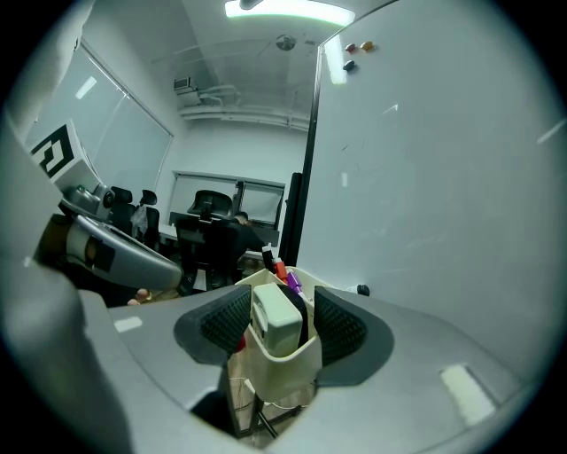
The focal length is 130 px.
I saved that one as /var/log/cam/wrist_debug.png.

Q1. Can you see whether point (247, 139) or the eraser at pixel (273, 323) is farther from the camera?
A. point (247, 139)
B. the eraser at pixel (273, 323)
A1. A

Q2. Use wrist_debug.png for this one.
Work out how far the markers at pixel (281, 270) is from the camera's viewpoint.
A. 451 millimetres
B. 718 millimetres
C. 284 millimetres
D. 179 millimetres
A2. D

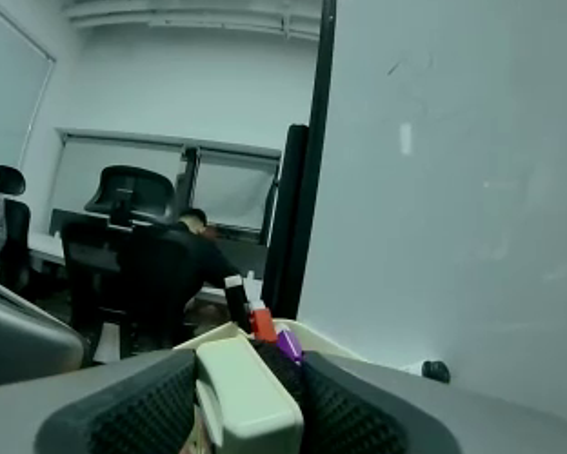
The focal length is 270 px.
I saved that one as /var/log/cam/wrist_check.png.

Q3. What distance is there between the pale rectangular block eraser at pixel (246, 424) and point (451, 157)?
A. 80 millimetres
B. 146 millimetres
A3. B

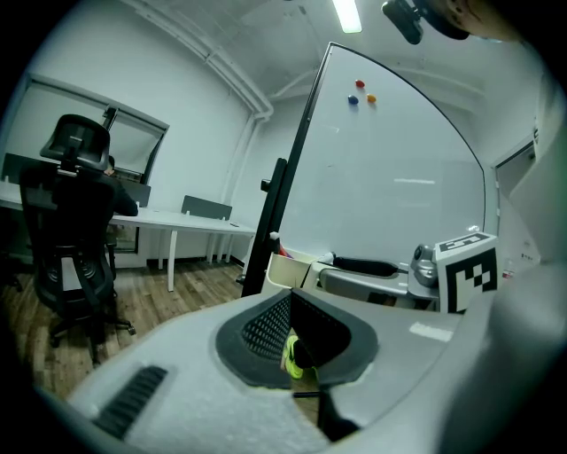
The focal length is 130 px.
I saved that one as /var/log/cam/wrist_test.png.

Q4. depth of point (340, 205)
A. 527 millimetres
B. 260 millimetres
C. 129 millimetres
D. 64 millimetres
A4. B

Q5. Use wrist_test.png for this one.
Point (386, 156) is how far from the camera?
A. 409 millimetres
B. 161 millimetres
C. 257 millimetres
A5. C

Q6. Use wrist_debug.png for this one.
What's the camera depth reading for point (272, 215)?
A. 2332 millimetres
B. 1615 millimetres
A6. A

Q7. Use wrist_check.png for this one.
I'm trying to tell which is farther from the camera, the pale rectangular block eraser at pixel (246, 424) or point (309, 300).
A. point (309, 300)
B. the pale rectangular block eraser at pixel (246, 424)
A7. A

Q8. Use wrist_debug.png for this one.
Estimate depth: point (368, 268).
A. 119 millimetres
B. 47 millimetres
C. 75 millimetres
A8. A

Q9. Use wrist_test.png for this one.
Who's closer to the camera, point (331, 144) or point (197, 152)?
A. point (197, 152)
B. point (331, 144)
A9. B

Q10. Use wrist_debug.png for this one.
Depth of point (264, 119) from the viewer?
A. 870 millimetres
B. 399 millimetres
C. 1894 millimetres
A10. C

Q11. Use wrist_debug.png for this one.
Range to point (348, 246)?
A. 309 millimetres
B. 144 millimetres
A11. B

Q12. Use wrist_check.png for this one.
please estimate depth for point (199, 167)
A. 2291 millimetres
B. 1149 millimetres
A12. A

